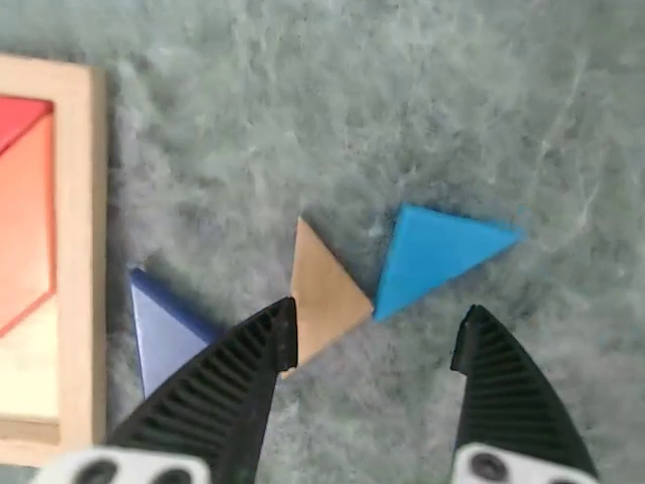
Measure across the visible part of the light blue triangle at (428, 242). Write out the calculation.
Real size ≈ 2.6 cm
Edge pixels: (405, 203), (449, 278)
Size in the image = √((449 − 405)² + (278 − 203)²) = 87 px
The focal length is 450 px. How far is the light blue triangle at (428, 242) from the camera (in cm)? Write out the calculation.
Depth = focal length × real size ÷ size in the image = 450 × 2.6 ÷ 87 = 13.4 cm
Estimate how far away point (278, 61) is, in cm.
12.4
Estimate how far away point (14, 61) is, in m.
0.114
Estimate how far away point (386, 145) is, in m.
0.130
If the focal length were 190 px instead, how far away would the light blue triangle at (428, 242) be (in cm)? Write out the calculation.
Depth = focal length × real size ÷ size in the image = 190 × 2.6 ÷ 87 = 5.7 cm
